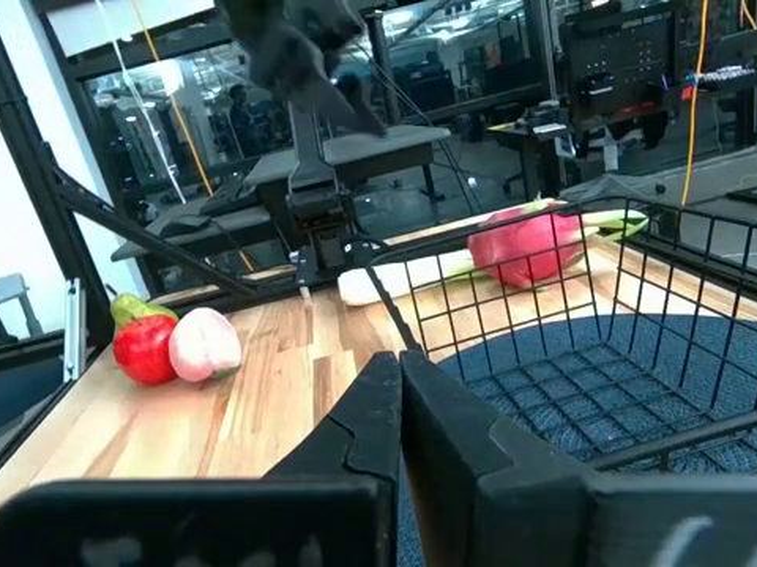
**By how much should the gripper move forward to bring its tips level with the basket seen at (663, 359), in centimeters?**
26.0cm

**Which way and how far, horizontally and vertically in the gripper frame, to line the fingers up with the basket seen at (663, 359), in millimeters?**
right by 234mm, down by 143mm

